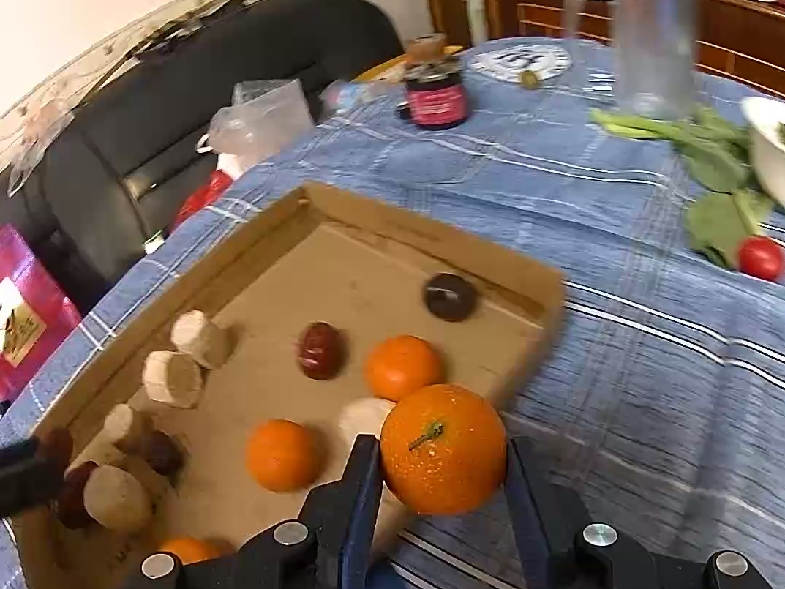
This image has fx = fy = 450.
The red tomato at x=763, y=260 never gets reached by a sideways scan starting at the image centre if the scan goes which way, right or left? Left
Numbering the items starting from the image's left edge, which gets number 1, the red tomato at x=763, y=260 or the orange at x=442, y=441? The orange
If the camera were level and pointing due south, would the blue plaid cloth at x=698, y=399 be toward the east or west? West
Someone says the red tomato at x=763, y=260 is nearer to the camera than the orange at x=442, y=441. Are they right? No
